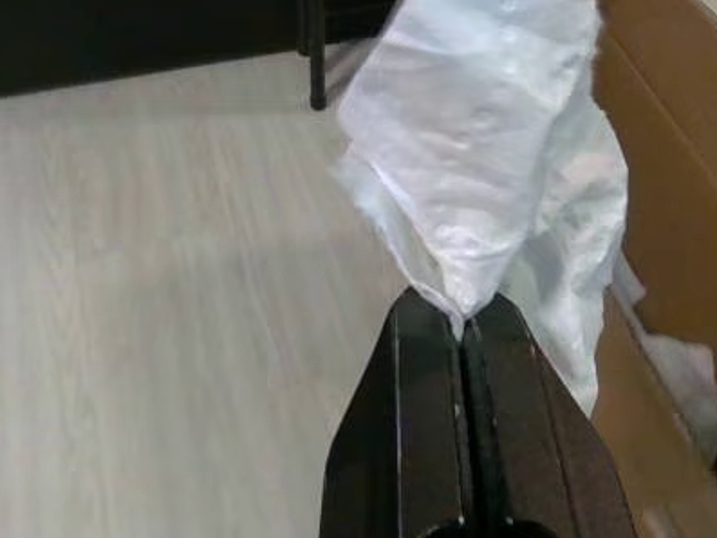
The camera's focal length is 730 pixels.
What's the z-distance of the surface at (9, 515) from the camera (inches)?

30.1 in.

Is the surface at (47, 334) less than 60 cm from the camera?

No.

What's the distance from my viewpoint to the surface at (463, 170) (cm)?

9.9 cm.

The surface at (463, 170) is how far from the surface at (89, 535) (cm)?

76.7 cm.

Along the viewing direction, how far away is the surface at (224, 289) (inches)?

34.9 in.

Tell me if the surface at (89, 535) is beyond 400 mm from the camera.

Yes.

